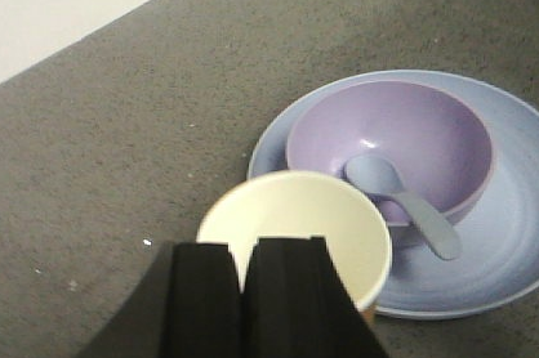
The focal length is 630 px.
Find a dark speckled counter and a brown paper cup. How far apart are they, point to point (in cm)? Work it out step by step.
Dark speckled counter: at (103, 137), depth ≈ 56.9 cm
Brown paper cup: at (295, 219), depth ≈ 34.4 cm
Offset in the image plane ≈ 15.9 cm
Depth offset = 56.9 − 34.4 = 22.5 cm
Straight-line distance = √(offset in the image plane² + depth offset²) = √(15.9² + 22.5²) = 27.6 cm
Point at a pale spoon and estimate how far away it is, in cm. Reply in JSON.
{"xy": [404, 201], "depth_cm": 39.2}
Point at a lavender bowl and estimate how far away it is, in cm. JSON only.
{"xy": [411, 130], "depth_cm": 47.9}
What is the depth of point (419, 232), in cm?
39.1
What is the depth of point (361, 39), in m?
0.619
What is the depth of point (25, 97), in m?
0.626
